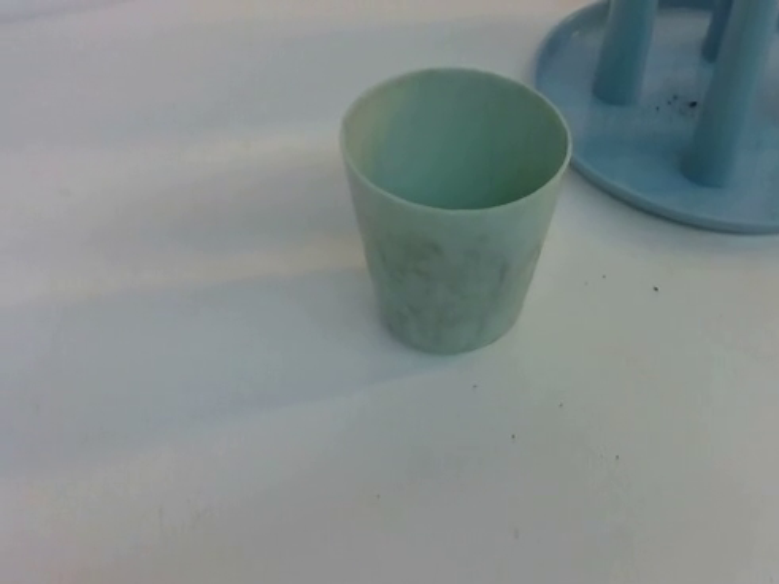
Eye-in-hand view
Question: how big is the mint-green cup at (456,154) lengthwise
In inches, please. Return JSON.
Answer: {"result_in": 4.1}

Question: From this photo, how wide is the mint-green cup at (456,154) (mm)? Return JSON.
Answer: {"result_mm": 73}

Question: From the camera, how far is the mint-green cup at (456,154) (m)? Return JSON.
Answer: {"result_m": 0.378}

